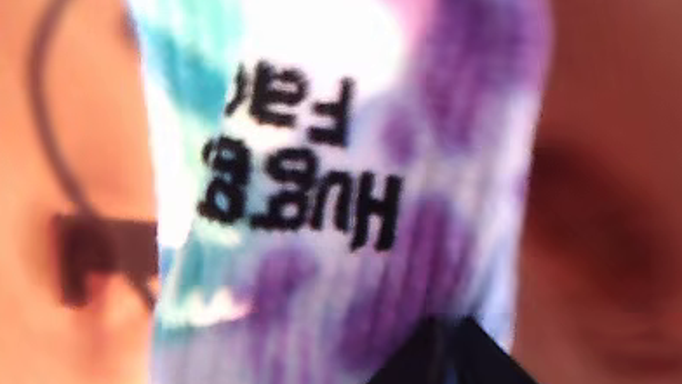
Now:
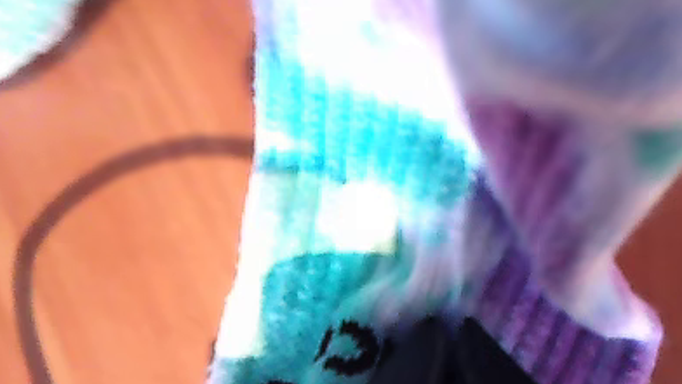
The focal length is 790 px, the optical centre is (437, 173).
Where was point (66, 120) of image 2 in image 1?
out of view
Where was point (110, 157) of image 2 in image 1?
out of view
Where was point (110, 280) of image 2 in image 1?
out of view
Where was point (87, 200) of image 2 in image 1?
out of view
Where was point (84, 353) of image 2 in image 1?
out of view
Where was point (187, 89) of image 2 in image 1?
out of view
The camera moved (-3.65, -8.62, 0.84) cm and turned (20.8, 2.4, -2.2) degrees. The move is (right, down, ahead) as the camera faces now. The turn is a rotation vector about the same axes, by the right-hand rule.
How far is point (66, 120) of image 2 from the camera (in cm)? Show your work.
Same point in image 1: out of view, so can't triangulate
Depth by eye ≈ 15.7 cm
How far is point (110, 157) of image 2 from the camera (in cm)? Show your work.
Same point in image 1: out of view, so can't triangulate
Depth by eye ≈ 15.4 cm
